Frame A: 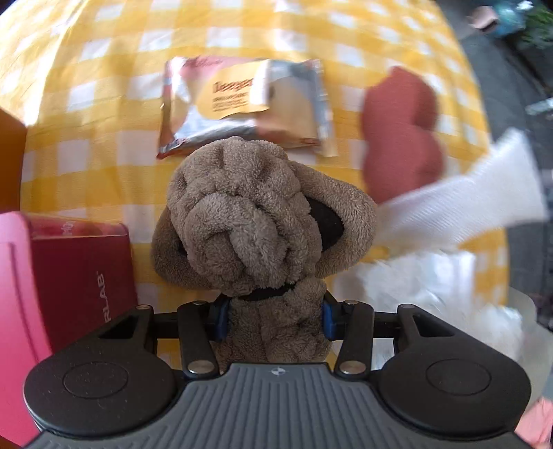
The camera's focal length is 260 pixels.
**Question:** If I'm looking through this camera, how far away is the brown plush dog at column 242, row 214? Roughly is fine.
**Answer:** About 10 cm

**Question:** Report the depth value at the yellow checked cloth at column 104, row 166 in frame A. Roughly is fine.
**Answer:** About 16 cm

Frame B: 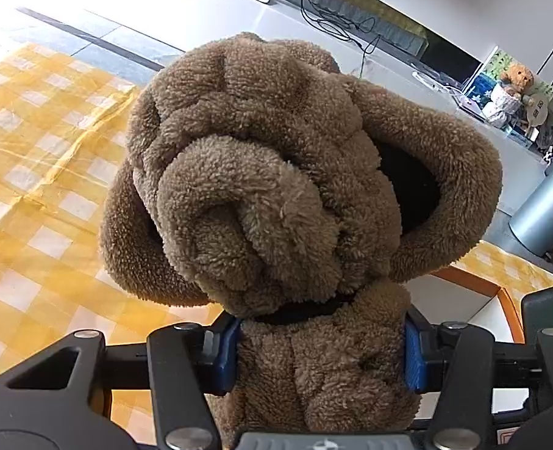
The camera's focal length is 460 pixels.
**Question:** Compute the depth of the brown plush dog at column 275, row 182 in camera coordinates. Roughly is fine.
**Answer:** About 10 cm

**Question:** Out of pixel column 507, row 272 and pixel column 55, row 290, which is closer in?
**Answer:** Pixel column 55, row 290

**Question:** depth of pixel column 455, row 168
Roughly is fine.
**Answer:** About 12 cm

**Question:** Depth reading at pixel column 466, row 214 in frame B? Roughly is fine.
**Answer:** About 13 cm

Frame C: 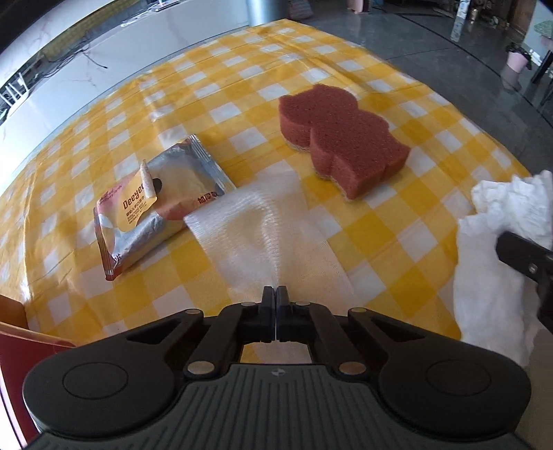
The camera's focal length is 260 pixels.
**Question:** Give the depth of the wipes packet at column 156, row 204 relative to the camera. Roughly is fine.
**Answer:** About 17 cm

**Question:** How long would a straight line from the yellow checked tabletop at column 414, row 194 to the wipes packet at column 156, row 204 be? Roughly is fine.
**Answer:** About 20 cm

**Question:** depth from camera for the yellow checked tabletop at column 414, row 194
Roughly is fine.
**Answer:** About 19 cm

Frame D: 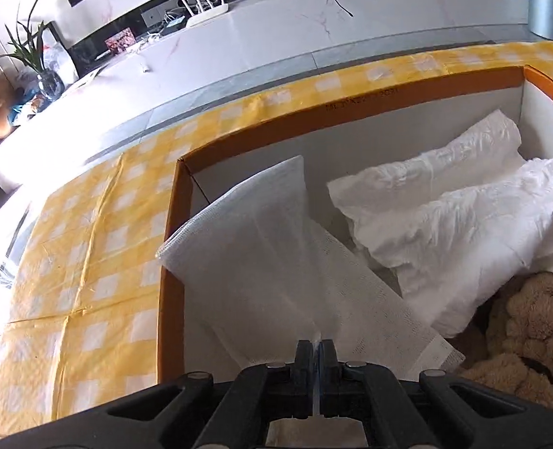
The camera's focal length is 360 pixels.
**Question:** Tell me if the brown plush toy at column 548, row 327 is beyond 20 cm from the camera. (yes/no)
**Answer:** No

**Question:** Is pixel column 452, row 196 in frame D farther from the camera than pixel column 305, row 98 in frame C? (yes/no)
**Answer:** No

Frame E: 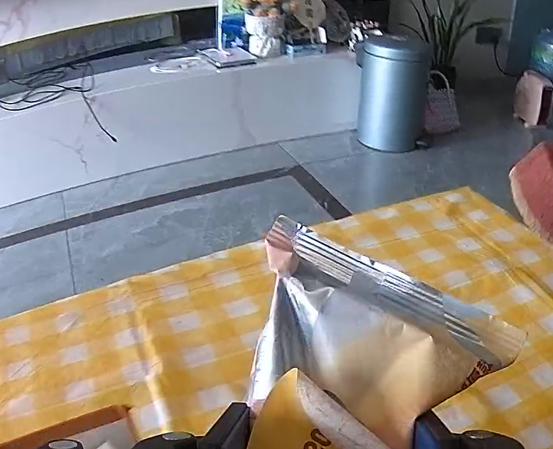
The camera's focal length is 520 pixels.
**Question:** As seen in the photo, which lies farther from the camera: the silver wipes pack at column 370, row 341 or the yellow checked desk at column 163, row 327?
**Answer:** The yellow checked desk

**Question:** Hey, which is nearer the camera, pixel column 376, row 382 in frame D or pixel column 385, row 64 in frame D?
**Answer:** Pixel column 376, row 382 in frame D

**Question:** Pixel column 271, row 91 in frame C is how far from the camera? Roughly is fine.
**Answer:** About 26 cm

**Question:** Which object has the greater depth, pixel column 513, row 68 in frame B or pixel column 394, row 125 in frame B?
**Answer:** Pixel column 513, row 68 in frame B

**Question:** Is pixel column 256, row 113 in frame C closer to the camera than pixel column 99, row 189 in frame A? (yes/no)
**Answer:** No

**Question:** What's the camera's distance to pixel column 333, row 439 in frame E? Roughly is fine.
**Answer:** About 11 cm

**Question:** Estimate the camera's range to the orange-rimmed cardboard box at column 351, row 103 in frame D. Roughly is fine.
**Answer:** About 17 cm

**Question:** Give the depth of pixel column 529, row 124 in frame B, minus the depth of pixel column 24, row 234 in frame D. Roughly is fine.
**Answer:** 33 cm

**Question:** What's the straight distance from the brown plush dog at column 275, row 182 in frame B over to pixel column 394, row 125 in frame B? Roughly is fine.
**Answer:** About 4 cm

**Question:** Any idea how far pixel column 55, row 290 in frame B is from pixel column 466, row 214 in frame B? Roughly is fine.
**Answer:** About 29 cm

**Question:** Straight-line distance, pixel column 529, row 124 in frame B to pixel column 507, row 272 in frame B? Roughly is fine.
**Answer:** About 142 cm

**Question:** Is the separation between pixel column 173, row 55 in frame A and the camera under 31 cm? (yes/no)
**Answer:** Yes

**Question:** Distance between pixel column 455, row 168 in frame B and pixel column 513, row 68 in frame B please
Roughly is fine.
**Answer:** About 188 cm

